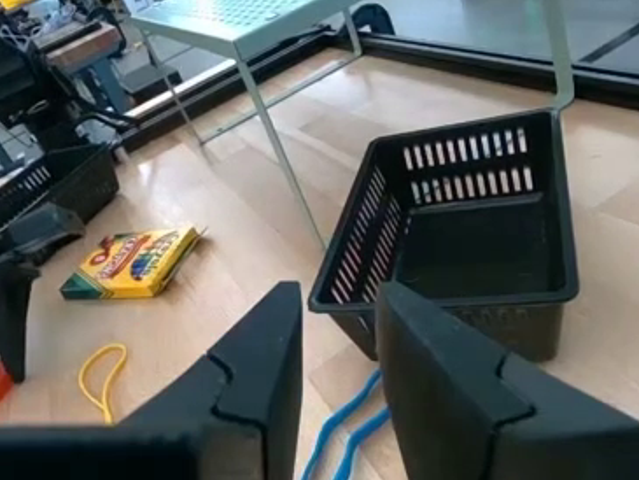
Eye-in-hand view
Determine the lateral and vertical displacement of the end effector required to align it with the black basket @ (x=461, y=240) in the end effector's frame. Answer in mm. right by 90 mm, down by 80 mm
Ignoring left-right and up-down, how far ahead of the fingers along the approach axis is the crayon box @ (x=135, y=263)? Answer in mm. 306 mm
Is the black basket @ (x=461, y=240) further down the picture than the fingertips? no
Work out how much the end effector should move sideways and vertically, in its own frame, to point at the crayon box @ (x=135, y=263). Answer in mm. left by 133 mm, down by 139 mm
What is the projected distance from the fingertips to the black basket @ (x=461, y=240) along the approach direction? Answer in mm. 215 mm
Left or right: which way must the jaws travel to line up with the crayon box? left
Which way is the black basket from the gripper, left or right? right
